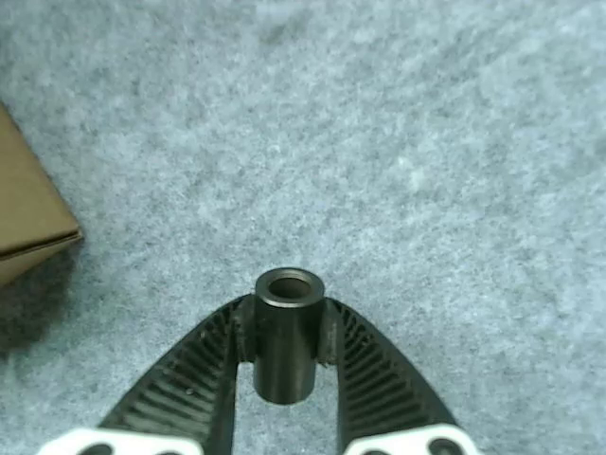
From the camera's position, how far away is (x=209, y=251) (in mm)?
151

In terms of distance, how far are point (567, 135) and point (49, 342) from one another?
0.198m

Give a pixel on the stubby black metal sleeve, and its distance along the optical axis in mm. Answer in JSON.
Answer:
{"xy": [285, 354], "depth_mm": 112}

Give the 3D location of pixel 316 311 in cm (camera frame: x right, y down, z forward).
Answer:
(0.1, 2.1, 11.0)

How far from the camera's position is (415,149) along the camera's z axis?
5.29 inches

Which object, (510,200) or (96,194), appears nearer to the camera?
(510,200)

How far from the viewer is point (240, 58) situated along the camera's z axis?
0.449 ft

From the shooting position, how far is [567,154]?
0.128 meters

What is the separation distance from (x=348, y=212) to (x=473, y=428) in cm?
8.7

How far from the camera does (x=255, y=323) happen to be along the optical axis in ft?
0.373

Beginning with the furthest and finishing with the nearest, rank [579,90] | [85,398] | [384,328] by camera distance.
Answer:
[85,398] → [384,328] → [579,90]

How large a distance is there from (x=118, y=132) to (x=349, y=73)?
8.1 cm

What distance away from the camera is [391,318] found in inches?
5.72

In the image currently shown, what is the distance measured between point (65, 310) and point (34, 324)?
16 millimetres

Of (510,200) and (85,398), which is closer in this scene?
(510,200)

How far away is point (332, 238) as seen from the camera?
5.64 inches

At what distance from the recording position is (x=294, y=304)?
0.350 ft

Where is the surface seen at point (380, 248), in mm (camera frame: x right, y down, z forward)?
(22, 7, 141)
